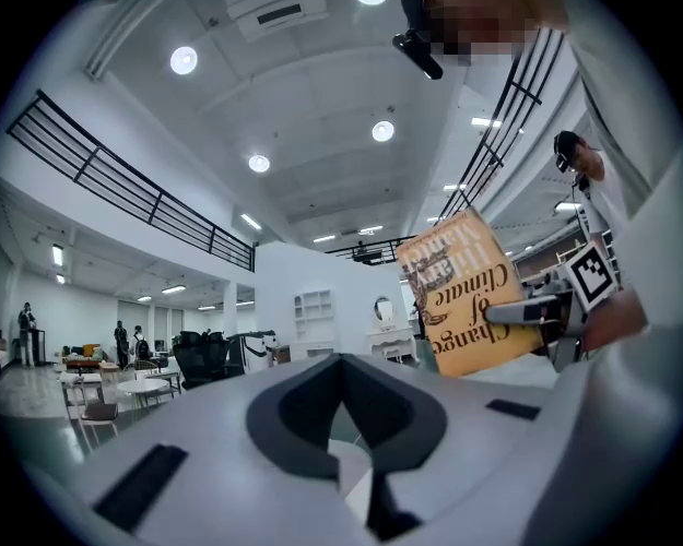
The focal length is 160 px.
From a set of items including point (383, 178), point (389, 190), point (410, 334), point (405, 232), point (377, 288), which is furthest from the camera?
point (405, 232)

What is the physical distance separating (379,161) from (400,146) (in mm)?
787

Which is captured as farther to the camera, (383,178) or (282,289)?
(383,178)

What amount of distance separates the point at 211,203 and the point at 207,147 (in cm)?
136.9

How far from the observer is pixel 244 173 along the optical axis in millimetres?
4034

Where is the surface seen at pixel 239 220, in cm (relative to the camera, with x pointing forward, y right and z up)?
(551.7, -384.7, 201.8)

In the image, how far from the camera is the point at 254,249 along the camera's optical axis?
446.1cm

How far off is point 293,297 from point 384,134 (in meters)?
4.199

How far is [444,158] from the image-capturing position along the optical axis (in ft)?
14.042

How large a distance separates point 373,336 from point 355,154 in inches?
197.05

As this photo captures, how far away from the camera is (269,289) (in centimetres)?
401.4

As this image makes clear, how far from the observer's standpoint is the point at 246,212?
187.42 inches

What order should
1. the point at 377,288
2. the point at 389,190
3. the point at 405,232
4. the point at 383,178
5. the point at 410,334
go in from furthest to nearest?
the point at 405,232
the point at 389,190
the point at 383,178
the point at 377,288
the point at 410,334

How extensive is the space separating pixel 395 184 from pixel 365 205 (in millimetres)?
1481

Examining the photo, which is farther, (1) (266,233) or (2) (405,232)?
(2) (405,232)

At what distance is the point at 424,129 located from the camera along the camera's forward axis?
322.4 centimetres

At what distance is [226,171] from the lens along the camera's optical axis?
11.054 ft

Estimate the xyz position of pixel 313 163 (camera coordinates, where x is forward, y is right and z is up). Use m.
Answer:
(4.431, -0.859, 3.343)

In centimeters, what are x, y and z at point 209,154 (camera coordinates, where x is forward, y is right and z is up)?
(273.6, -310.2, 280.0)

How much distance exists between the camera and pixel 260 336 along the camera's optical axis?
2.889m

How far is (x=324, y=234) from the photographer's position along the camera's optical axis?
8138 millimetres

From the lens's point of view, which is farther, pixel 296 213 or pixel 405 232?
pixel 405 232

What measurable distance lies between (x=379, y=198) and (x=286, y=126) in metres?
4.316
